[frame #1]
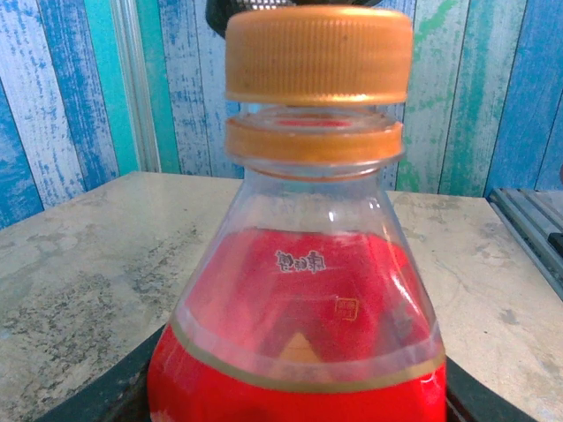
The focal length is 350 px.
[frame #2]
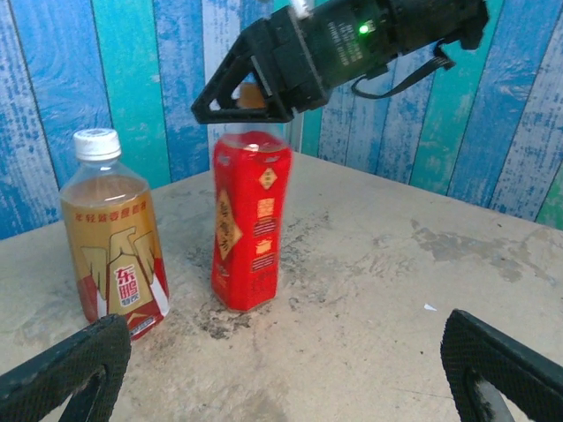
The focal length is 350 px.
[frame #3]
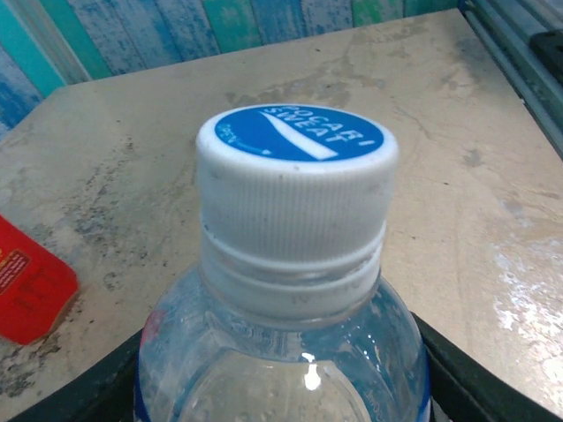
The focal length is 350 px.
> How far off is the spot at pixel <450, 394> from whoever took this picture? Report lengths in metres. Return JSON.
{"answer_m": 0.064}
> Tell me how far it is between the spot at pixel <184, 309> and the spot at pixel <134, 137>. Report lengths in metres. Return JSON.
{"answer_m": 0.422}
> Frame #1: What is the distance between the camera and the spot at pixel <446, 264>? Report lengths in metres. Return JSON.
{"answer_m": 0.399}
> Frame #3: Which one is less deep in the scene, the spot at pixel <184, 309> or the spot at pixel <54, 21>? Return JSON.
{"answer": "spot at pixel <184, 309>"}
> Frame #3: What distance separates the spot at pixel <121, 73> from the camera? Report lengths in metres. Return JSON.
{"answer_m": 0.698}
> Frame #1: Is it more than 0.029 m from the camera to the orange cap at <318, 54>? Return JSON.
{"answer": true}
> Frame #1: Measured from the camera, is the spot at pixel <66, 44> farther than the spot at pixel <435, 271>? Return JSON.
{"answer": true}
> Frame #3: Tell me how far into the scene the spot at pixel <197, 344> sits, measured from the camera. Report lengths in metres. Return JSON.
{"answer_m": 0.066}
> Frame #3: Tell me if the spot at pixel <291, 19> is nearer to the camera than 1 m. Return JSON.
{"answer": true}
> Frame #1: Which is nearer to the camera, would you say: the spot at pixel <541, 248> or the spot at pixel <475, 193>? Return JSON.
{"answer": "spot at pixel <541, 248>"}
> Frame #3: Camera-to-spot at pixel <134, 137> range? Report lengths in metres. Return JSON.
{"answer_m": 0.443}
